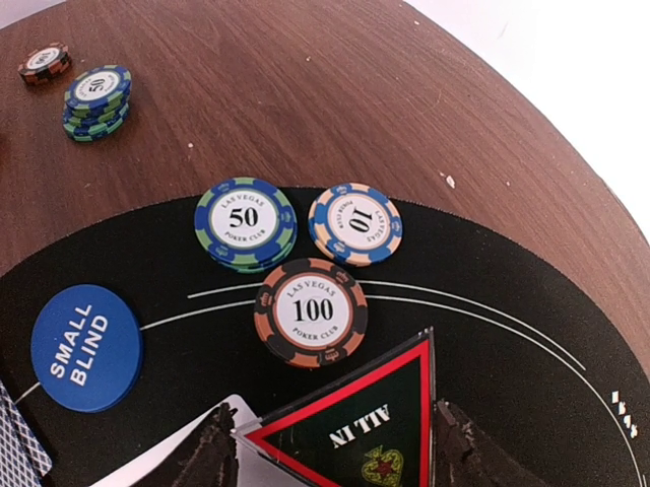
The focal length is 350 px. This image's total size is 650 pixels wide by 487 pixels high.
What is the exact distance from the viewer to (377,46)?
246 mm

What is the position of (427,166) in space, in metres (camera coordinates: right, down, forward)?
(0.055, -0.042, 0.188)

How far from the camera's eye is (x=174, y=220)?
0.135 meters

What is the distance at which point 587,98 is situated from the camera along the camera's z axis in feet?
0.762

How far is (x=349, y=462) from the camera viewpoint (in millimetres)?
83

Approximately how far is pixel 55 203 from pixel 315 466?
157 mm

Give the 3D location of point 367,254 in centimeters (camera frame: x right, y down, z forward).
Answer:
(1.5, 0.5, 14.1)

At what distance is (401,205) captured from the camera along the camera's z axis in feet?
0.545

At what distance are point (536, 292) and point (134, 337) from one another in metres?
0.189

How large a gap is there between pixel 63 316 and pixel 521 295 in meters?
0.208

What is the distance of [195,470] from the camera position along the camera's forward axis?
6.1 centimetres

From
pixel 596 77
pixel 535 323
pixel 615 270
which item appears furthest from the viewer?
pixel 596 77

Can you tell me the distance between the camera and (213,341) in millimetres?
117

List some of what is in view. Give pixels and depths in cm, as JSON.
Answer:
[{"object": "red triangle marker", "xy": [350, 420], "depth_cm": 8.7}]

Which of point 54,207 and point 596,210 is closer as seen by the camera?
point 54,207

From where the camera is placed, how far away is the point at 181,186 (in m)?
0.147

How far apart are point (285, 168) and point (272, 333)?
0.085 meters
